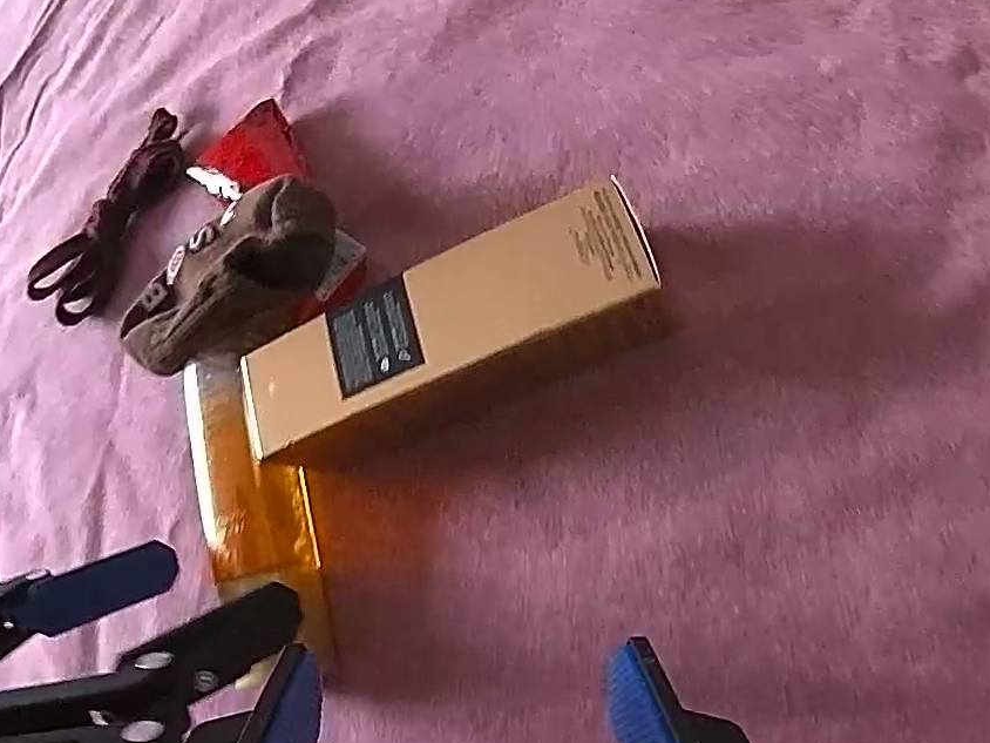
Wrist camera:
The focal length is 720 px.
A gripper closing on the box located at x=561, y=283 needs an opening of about 4.2 centimeters.
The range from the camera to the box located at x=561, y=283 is 17.3 centimeters.
